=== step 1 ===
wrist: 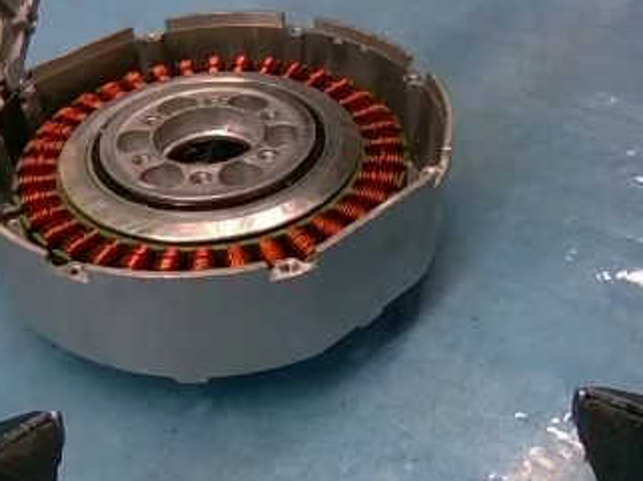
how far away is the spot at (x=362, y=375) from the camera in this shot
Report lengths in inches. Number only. 5.8
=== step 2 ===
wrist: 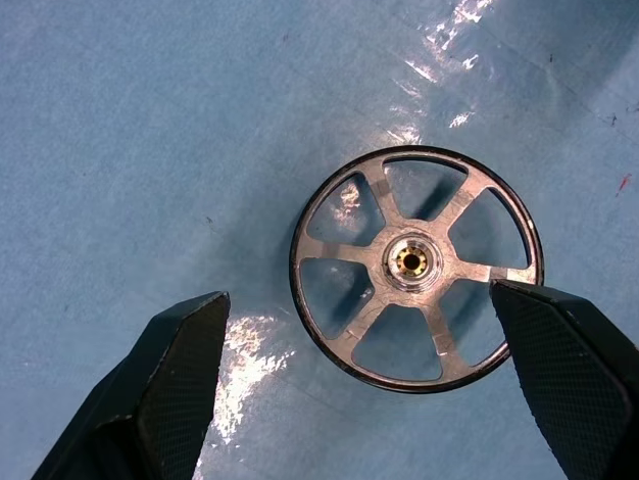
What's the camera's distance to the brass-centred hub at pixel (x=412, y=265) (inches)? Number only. 5.2
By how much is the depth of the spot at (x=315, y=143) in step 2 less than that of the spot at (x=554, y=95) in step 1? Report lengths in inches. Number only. 2.8
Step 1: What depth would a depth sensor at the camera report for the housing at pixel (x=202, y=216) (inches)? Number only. 5.6
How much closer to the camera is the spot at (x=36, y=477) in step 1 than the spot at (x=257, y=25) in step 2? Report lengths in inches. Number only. 2.2
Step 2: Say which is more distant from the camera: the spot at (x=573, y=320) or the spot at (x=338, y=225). spot at (x=338, y=225)
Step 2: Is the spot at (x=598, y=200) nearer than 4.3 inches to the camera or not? No.
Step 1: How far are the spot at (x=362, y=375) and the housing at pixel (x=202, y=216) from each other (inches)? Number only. 1.7
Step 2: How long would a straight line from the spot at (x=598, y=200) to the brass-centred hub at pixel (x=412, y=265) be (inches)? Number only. 3.8
